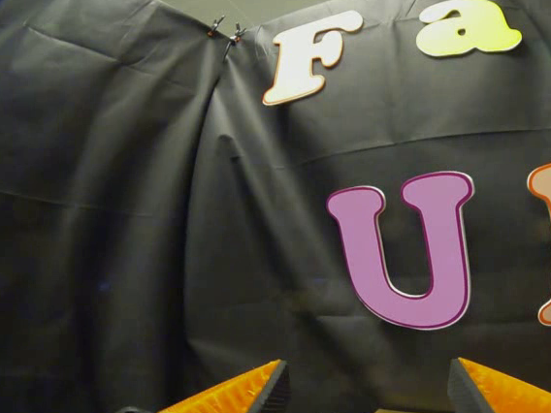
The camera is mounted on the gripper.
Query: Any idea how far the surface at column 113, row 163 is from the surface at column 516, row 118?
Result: 80.5 centimeters
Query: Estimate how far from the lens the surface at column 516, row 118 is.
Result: 39.0 centimeters
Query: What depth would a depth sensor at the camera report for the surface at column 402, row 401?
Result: 53.1 centimeters
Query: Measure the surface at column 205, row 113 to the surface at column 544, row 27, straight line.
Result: 89.1 centimeters
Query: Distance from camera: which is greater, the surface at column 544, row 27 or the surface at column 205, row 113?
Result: The surface at column 205, row 113
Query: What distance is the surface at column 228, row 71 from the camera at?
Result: 90.1 centimeters
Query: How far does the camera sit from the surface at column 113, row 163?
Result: 62.6 centimeters
